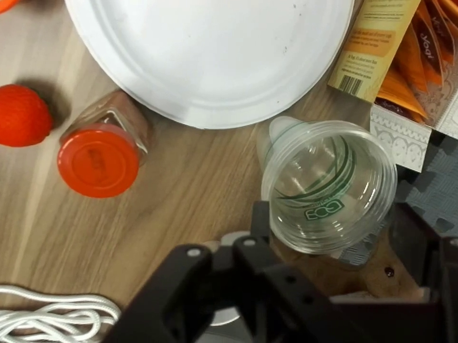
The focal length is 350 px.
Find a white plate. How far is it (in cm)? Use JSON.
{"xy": [216, 61], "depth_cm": 30.0}
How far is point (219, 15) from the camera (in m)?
0.287
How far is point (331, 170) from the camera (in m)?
0.276
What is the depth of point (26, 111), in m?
0.245
